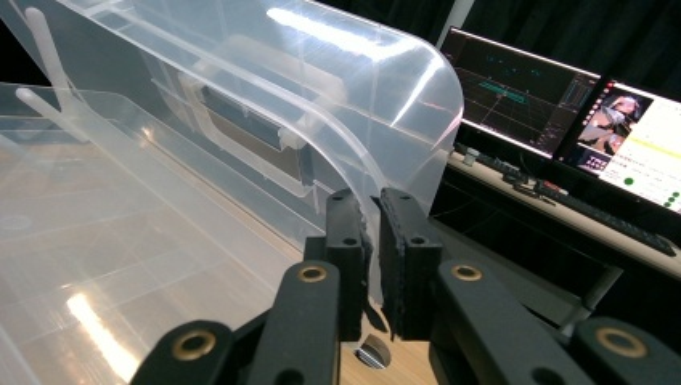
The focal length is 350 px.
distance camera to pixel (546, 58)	138.6 cm
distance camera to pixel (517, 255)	181.2 cm
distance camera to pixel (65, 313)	22.3 cm
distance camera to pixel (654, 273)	87.1 cm
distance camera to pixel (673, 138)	120.0 cm
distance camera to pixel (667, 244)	112.3 cm
